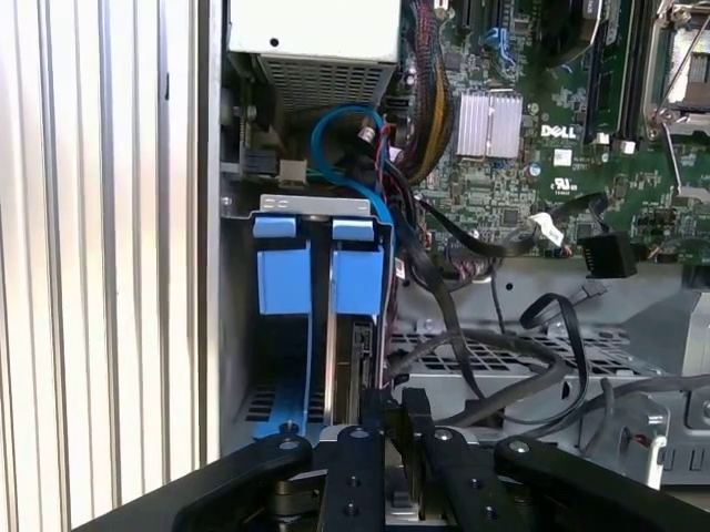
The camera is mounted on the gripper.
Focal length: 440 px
How broad is the black connector at (x=610, y=257)?
14 mm

How far from the camera would you say the silver finned heatsink at (x=489, y=115) is?
302 mm

Measure how far the black connector at (x=610, y=257) and the silver finned heatsink at (x=489, y=115) are from each other.
199 mm

